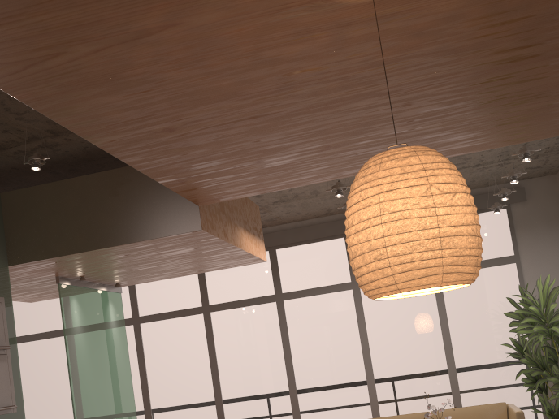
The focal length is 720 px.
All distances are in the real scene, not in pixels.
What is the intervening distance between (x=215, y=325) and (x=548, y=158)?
4587mm

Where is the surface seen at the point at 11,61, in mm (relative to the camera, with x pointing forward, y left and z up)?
(2596, 946, 520)

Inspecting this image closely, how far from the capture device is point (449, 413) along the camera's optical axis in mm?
7585

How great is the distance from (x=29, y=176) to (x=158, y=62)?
352 centimetres

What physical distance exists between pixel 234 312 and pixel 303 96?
6.46 m

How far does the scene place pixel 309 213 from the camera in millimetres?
9117

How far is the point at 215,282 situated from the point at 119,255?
4.05 m

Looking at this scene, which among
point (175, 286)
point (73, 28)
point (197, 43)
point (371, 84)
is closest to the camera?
point (73, 28)

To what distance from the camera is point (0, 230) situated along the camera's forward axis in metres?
5.41

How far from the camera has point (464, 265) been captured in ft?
6.82

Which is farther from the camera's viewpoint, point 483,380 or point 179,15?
point 483,380

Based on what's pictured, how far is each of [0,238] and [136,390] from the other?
4.78 m

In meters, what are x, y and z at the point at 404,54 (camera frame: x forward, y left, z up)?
(3.08, -0.52, 0.63)

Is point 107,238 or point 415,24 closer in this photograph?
point 415,24

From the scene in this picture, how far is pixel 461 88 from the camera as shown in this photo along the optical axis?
3.60 m

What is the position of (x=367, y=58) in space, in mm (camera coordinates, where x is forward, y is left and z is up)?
(3059, -362, 617)

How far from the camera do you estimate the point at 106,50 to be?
2631mm

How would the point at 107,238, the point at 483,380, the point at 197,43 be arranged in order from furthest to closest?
the point at 483,380 > the point at 107,238 > the point at 197,43

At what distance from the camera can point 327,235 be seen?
370 inches

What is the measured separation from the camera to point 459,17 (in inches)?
111

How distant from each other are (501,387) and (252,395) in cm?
316

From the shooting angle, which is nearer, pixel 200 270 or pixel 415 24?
pixel 415 24

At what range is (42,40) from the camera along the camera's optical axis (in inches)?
97.8
